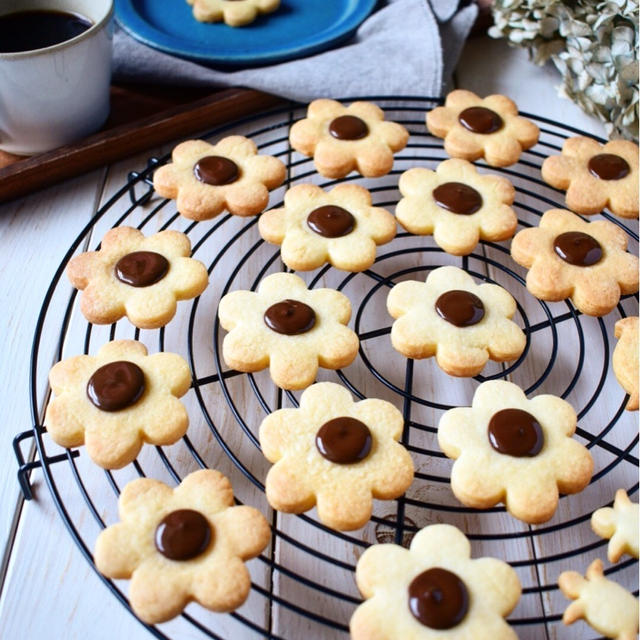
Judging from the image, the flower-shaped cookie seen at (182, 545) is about 2.1 inches long.
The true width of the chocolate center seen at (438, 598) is 0.7 inches.
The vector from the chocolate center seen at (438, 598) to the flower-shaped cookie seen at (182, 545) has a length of 3.1 inches.
